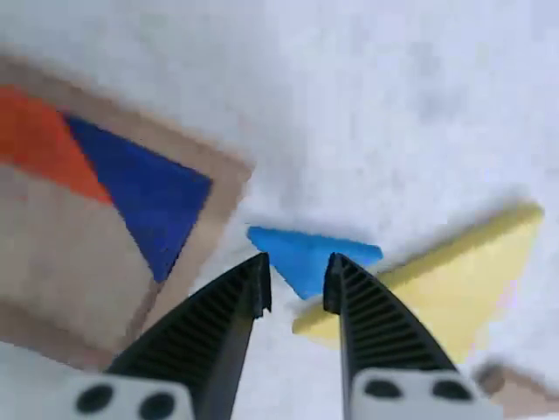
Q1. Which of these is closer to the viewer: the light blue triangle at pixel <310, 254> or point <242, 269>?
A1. point <242, 269>

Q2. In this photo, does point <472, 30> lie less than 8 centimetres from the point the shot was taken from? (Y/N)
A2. N

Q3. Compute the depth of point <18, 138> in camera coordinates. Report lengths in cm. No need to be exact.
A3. 12 centimetres

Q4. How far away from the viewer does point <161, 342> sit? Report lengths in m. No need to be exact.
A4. 0.09 metres

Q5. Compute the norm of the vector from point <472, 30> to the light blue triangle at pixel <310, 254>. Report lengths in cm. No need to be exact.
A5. 8 centimetres

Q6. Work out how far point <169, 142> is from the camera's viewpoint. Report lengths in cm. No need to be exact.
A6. 12 centimetres

